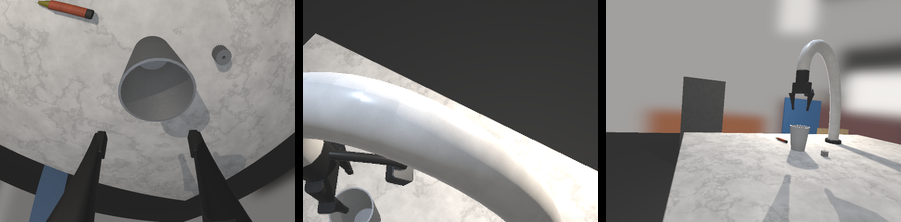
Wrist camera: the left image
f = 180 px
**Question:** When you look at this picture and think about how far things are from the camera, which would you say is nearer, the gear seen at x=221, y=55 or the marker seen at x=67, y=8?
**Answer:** the marker

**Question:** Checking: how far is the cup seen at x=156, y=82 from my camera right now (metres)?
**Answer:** 0.269m

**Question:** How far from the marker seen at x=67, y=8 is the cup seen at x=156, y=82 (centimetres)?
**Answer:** 17.4cm

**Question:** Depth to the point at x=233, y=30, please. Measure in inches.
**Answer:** 9.7in

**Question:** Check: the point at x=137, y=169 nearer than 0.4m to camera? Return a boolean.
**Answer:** false

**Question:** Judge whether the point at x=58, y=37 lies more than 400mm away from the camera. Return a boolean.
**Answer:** false

